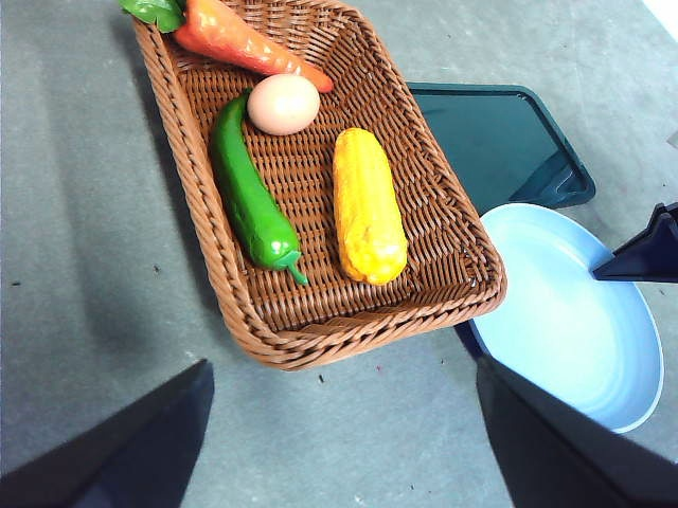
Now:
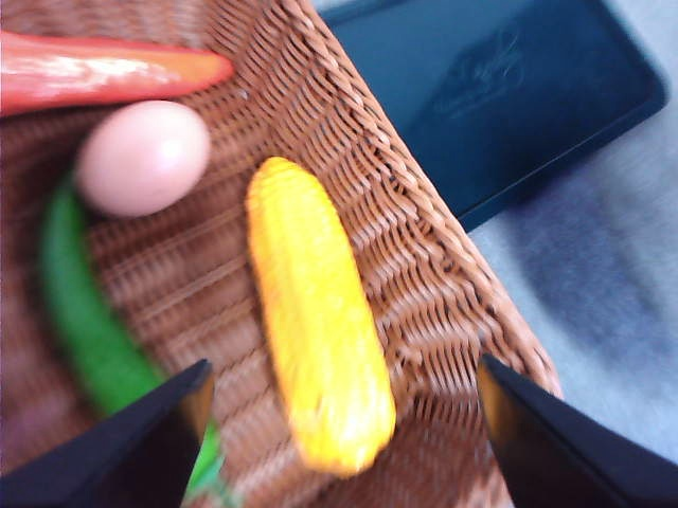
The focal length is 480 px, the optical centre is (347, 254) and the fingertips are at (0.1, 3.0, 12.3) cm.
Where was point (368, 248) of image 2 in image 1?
[402, 190]
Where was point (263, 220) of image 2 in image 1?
[346, 147]
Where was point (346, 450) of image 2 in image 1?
[378, 262]
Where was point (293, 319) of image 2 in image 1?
[358, 193]
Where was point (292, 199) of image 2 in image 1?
[365, 141]
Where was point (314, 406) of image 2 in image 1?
[363, 233]
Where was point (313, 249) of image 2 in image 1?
[374, 164]
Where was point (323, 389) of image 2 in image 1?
[370, 224]
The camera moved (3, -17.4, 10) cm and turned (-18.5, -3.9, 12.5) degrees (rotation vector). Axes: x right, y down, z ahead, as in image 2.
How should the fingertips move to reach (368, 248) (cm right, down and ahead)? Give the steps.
Match in image 1: (402, 190)
Lens distortion: small
Corrected for the turn = (402, 190) rotated by (18.5, 3.9, -12.5) degrees = (408, 2)
Disparity in y = 2 − 248 = -246 px
Pixels from centre = 2 − 254 = -252 px
Depth = (focal length × move down − pixels from centre × move ahead) / disparity = (480 × (-17.4) − (-252) × 10) / (-246) = (-8352 − (-2520)) / (-246) = -5832 / (-246) = 23.7 cm
Right of the camera = (x − centre x) × depth / focal length = (368 − 347) × 23.7 / 480 = 1.0 cm
Down from the camera = (y − centre y) × depth / focal length = (248 − 254) × 23.7 / 480 = -0.3 cm
From the fingertips = (right, down, depth) − fingertips = (1.0, -0.3, 23.7) − (0.1, 3.0, 12.3) = (0.9, -3.3, 11.4) cm
Between the fingers? no
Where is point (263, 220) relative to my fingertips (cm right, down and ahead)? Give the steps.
Match in image 1: (346, 147)
Lens distortion: small
Corrected for the turn = (346, 147) rotated by (18.5, 3.9, -12.5) degrees = (336, -34)
Disparity in y = -34 − 220 = -254 px
Pixels from centre = -34 − 254 = -288 px
Depth = (focal length × move down − pixels from centre × move ahead) / disparity = (480 × (-17.4) − (-288) × 10) / (-254) = (-8352 − (-2880)) / (-254) = -5472 / (-254) = 21.5 cm
Right of the camera = (x − centre x) × depth / focal length = (263 − 347) × 21.5 / 480 = -3.8 cm
Down from the camera = (y − centre y) × depth / focal length = (220 − 254) × 21.5 / 480 = -1.5 cm
From the fingertips = (right, down, depth) − fingertips = (-3.8, -1.5, 21.5) − (0.1, 3.0, 12.3) = (-3.9, -4.5, 9.2) cm
Between the fingers? no
